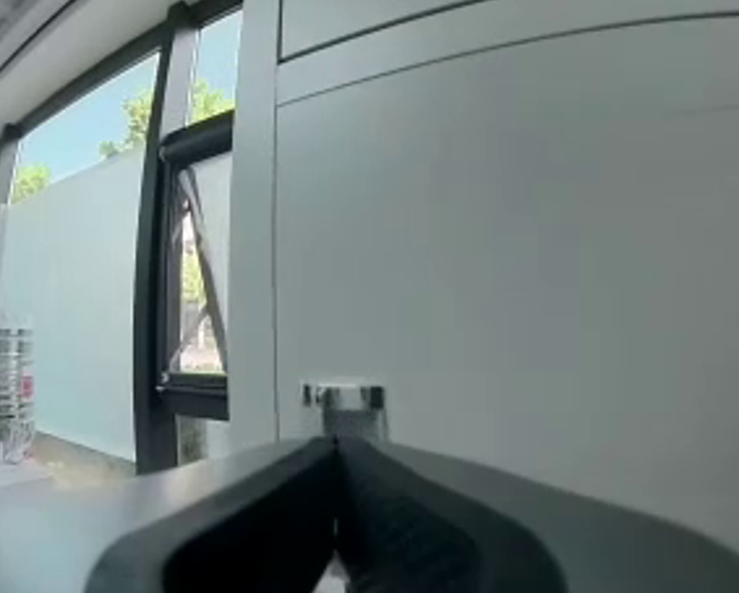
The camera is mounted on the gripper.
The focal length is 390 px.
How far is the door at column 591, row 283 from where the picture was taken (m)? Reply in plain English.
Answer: Relative to the camera, the door at column 591, row 283 sits at a depth of 0.140 m.
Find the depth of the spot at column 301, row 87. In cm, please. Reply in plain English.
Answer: The estimated depth of the spot at column 301, row 87 from the camera is 19.2 cm.
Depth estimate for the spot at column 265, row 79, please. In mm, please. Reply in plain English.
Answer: The camera sees the spot at column 265, row 79 at a depth of 202 mm.
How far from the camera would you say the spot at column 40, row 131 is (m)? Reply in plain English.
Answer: Measured from the camera, the spot at column 40, row 131 is 1.716 m away.
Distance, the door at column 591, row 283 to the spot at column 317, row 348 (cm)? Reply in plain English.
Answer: The vector from the door at column 591, row 283 to the spot at column 317, row 348 has a length of 11.8 cm.
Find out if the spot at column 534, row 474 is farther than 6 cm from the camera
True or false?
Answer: true
